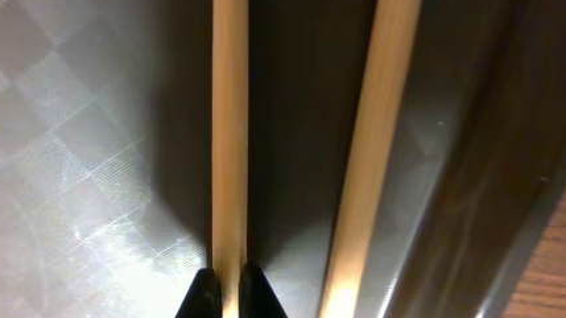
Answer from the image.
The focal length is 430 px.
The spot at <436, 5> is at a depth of 0.082 meters.
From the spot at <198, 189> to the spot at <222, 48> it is 0.031 meters.
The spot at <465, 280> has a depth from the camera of 0.104 meters.
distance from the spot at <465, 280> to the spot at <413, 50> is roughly 0.055 meters
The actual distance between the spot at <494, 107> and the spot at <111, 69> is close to 0.077 meters.
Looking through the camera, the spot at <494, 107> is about 0.090 meters away.
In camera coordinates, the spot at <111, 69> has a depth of 0.082 meters.
